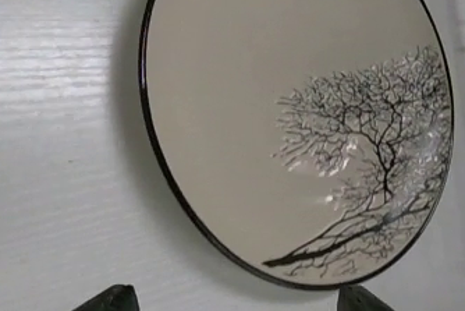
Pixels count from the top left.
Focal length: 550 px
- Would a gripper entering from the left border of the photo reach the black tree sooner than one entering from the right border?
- no
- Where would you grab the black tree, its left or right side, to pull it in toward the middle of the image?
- left
